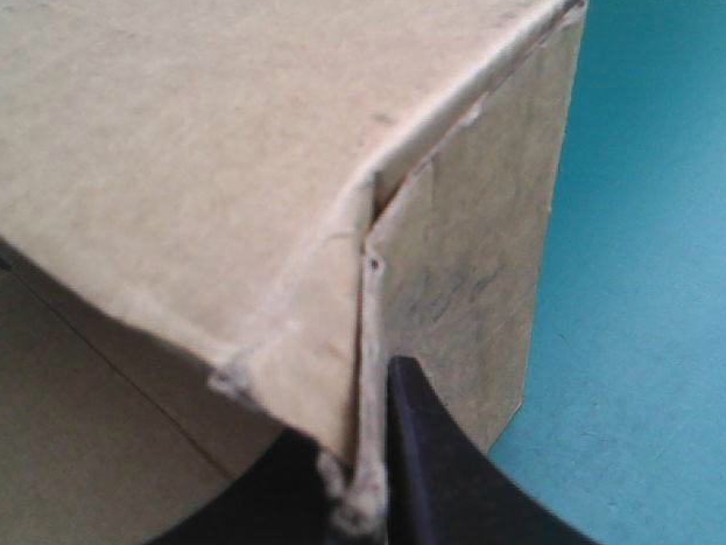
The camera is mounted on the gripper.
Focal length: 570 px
Prompt: Would you say the point at (514, 430) is behind the point at (664, 205), depth-wise, from the camera's view?
Response: no

Prompt: Depth to the point at (646, 361), please.
Response: 25.5 centimeters

Prompt: Q: distance between the point at (642, 173) and the point at (621, 250)?
Response: 5.7 centimeters

Prompt: How far is the point at (642, 173) from where the picture was taken?
Response: 31.3 centimeters

